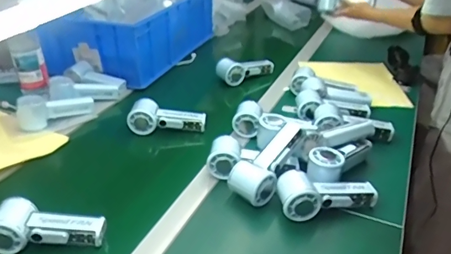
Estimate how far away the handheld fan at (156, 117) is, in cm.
84.2
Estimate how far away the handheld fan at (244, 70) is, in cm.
107.4
